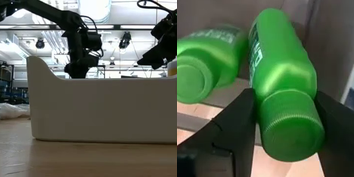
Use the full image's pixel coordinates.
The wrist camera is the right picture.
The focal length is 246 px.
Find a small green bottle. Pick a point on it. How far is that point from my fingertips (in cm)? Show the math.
Where the fingertips would meet: pixel (283, 100), depth ≈ 11.0 cm
Small green bottle: pixel (279, 73), depth ≈ 9.7 cm
Forward = object depth − fingertip depth = 9.7 − 11.0 = -1.3 cm
Right of the fingertips ≈ -0.3 cm
Down from the fingertips ≈ -1.3 cm
Total distance = √(forward² + right² + down²) = √((-1.3)² + (-0.3)² + (-1.3)²) = 1.9 cm
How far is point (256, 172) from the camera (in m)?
0.233
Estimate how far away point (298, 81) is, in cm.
9.7
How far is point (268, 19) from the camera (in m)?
0.150
